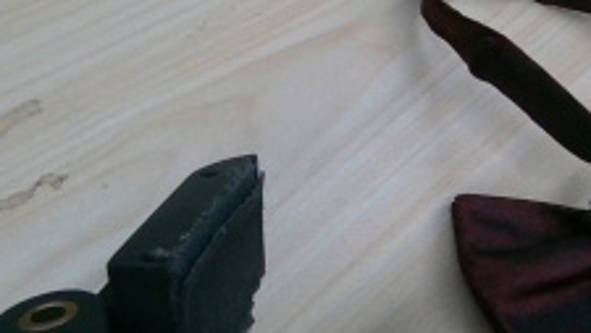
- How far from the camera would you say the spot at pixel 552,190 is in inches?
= 6.7
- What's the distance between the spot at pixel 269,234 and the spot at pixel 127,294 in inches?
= 3.6
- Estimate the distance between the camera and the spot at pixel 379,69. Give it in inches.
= 7.6
